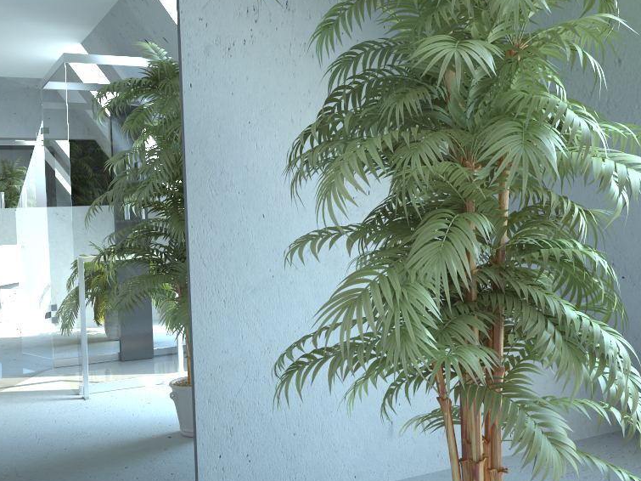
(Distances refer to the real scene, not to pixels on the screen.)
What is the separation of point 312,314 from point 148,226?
706 millimetres

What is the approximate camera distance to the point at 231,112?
105 inches

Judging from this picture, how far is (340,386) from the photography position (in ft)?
9.54

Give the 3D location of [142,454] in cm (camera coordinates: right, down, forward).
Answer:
(-61, 73, 256)

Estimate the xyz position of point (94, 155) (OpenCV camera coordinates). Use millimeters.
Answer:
(-749, -280, 2464)

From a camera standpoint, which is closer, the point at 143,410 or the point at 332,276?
the point at 143,410

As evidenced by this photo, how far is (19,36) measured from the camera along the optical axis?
7.68 ft

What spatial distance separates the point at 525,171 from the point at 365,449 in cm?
182

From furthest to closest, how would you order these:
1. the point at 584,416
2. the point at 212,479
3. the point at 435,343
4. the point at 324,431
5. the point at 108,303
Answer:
the point at 584,416 → the point at 324,431 → the point at 212,479 → the point at 108,303 → the point at 435,343

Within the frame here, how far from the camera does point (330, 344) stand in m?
2.88

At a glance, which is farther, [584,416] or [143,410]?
[584,416]

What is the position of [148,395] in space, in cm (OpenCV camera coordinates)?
(-59, 53, 256)

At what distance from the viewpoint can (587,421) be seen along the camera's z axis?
11.6 feet

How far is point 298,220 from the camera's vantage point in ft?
9.22

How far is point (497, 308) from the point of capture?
6.00 ft

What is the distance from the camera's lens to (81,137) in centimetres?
244

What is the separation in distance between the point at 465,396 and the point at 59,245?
1408 millimetres

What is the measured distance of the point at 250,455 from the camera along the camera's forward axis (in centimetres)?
273

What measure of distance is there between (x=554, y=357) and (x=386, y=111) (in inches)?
25.8

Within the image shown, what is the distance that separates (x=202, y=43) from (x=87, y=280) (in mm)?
907

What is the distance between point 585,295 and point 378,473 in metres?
1.46

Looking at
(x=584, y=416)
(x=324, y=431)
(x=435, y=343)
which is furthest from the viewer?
(x=584, y=416)
